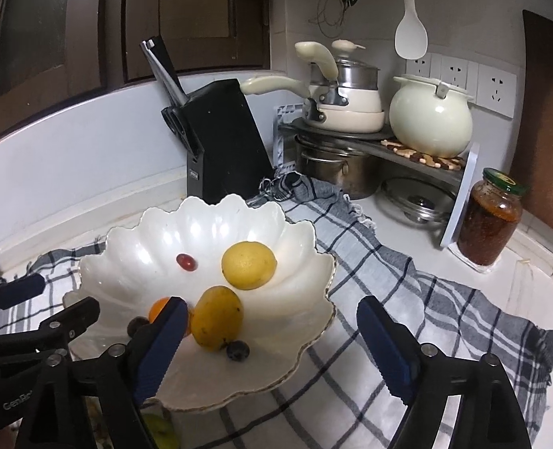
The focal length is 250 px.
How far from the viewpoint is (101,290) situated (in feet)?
0.757

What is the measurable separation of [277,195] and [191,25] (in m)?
0.444

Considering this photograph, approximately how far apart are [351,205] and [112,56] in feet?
1.886

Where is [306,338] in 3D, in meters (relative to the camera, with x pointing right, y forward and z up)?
(0.025, 0.181, -0.091)

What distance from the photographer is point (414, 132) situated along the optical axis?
343mm

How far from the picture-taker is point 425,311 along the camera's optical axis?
9.75 inches

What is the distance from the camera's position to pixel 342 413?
0.539 ft

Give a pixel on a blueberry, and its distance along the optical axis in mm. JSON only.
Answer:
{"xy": [238, 351], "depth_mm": 198}

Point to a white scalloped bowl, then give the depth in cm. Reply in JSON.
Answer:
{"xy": [136, 243], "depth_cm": 29.9}

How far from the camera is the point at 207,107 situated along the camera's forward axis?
13.72 inches

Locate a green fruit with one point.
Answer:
(162, 434)

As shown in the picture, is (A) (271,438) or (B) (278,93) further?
(B) (278,93)

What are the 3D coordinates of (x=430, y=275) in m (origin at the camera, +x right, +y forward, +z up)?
(0.208, 0.283, -0.067)

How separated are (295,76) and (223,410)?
25.57 inches

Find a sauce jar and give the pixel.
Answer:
(489, 219)

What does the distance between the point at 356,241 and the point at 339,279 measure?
0.075 m

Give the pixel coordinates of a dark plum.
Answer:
(136, 324)

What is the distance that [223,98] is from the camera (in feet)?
1.173

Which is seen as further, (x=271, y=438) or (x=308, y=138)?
(x=308, y=138)

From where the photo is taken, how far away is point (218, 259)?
0.324 metres

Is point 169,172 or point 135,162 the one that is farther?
point 169,172

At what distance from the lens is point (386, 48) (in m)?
0.430
